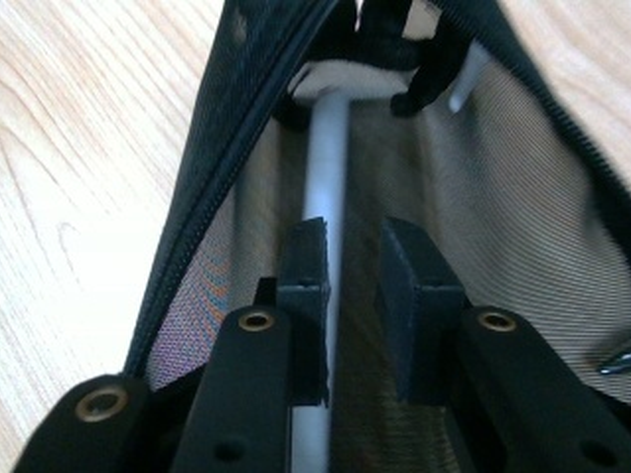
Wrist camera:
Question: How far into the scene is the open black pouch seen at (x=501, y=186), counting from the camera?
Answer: 0.151 m.

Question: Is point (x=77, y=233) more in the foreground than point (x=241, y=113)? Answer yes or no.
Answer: No.

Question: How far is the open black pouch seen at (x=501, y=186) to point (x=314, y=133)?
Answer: 0.069 m.

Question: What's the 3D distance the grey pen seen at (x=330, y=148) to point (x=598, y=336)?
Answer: 0.105 m.

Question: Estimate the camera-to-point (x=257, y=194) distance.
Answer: 0.151 m.

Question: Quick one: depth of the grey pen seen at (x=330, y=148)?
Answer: 0.133 m.

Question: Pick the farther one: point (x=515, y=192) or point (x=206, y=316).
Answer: Point (x=515, y=192).

